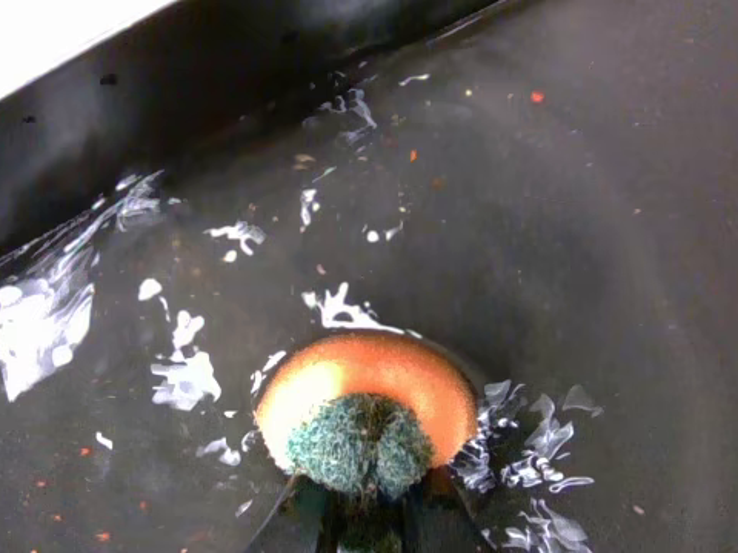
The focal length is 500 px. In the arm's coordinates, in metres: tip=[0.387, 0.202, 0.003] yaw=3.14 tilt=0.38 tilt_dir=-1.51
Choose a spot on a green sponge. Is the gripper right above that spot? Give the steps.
Green sponge: pixel (354, 466)
Spot straight below the gripper: (371, 430)
Gap right in the image ≈ -0.001 m
Gap up in the image ≈ 0.008 m (measured in the arm's xy plane; from this camera angle, the point appears below the landing spot)
Image right, in the arm's axes = (cos(yaw), sin(yaw)) = (cos(3.14), sin(3.14)) = (-1.000, 0.002)
Image up, in the arm's axes = (-sin(yaw), cos(yaw)) = (-0.002, -1.000)
Move = gap right × image right + gap up × image up = -0.001 × (-1.000, 0.002) + 0.008 × (-0.002, -1.000) = (0.001, -0.008) m
Target = tip + move = (0.387, 0.202) + (0.001, -0.008) = (0.388, 0.194) m
Length of the move = √(0.001² + (-0.008)²) = 0.008 m
Lined up (within 0.02 m)? 0.008 < 0.02, so yes
